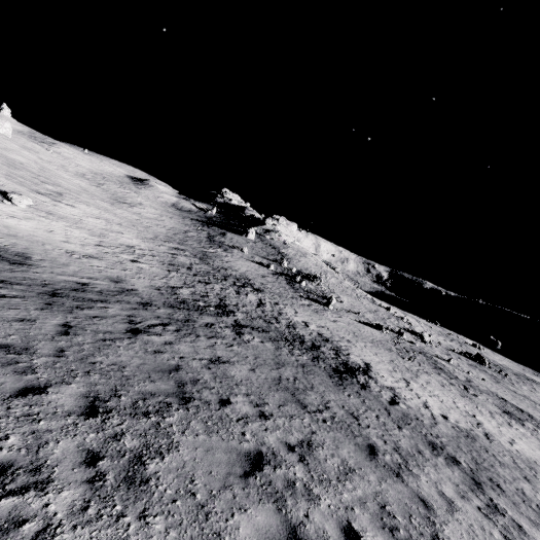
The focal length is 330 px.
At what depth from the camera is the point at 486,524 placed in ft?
24.5

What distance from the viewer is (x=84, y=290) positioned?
15166 millimetres

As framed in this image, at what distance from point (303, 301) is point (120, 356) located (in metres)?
33.7

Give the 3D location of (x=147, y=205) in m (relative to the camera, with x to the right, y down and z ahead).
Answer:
(-28.08, -14.95, 77.05)

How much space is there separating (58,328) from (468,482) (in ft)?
41.2

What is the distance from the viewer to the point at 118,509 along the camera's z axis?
13.8 ft

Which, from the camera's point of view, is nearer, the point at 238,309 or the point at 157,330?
the point at 157,330

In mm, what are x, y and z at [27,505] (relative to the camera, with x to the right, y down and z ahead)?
(-2615, 2549, 3778)

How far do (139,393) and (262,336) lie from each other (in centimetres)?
1206

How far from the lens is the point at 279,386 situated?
37.5ft

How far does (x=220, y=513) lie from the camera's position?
185 inches

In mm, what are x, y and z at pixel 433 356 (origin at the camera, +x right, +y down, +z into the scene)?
(20317, 10720, 40162)

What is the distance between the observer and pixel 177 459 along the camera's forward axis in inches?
219

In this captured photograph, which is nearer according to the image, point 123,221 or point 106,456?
point 106,456

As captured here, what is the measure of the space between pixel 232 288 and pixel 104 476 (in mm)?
27880

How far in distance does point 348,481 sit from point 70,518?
5158 mm

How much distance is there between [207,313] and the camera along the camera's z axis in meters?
20.2

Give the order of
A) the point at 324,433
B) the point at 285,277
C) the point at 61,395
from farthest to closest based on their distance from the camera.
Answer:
the point at 285,277 → the point at 324,433 → the point at 61,395

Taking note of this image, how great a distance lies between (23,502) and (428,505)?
748cm

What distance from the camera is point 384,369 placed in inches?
903

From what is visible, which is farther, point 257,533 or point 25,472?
point 257,533

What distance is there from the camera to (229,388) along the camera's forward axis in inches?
378

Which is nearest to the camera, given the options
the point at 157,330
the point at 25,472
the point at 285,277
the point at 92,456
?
the point at 25,472
